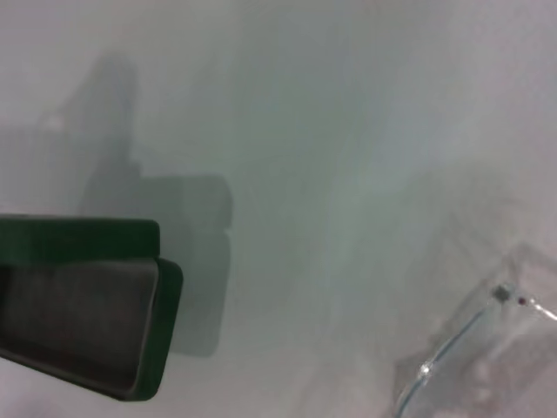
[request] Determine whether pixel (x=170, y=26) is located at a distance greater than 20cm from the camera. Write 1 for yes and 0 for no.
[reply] 1
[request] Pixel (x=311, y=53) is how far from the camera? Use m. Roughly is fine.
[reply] 0.30m
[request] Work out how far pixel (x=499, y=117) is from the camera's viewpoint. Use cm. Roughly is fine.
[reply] 24cm
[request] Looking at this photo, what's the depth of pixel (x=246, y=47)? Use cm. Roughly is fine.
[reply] 32cm
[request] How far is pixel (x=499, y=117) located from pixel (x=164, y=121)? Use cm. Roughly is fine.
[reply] 20cm
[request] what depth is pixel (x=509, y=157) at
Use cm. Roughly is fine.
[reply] 24cm
